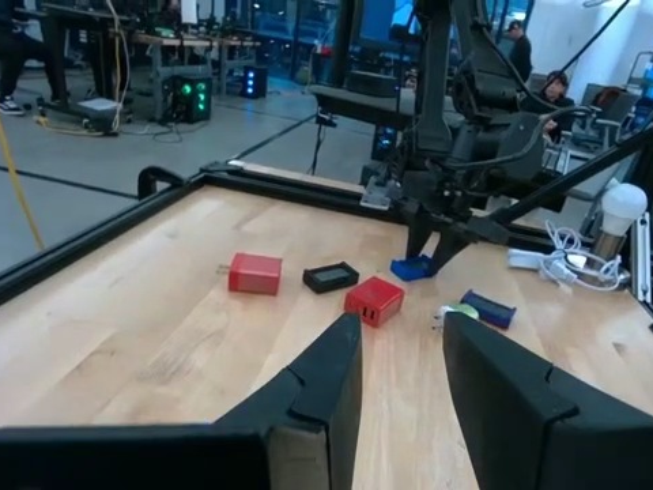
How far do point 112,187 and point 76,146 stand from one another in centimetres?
96.6

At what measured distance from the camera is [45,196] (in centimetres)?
271.7

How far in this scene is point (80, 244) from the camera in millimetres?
531

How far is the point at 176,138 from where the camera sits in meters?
4.270

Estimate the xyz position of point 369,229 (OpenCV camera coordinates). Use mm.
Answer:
(72, -25, 724)

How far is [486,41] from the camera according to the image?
22.67 inches

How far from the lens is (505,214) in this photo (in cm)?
73.8

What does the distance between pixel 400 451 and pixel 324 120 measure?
44.89 inches

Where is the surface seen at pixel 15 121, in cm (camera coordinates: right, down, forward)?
(-268.0, -106.4, 401.2)

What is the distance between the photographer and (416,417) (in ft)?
1.192

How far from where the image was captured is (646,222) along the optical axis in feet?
2.130

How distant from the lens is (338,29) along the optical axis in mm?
1165

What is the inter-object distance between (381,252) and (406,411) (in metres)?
0.313

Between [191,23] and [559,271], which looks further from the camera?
[191,23]

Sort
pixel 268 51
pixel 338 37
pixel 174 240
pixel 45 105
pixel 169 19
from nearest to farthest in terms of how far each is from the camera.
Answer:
pixel 174 240
pixel 338 37
pixel 45 105
pixel 169 19
pixel 268 51

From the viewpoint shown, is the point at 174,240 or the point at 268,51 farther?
the point at 268,51

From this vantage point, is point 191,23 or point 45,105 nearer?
point 45,105

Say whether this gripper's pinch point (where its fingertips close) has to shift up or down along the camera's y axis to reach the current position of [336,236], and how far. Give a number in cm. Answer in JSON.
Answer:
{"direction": "up", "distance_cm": 3.4}

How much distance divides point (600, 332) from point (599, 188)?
14.23 inches

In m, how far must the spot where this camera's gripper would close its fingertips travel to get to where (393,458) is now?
0.259

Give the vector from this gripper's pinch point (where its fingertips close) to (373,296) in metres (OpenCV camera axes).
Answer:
(0.034, 0.036, 0.375)

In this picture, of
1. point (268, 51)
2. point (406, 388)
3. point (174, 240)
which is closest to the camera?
point (406, 388)

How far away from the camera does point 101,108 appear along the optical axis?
4.055m

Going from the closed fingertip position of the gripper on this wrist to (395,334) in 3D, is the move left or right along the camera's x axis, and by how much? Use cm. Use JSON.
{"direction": "right", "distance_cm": 5.6}

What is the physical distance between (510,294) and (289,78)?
5585 millimetres

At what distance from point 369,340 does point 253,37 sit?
5.644 metres

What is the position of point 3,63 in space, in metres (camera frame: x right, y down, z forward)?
(-2.799, -1.579, 4.046)
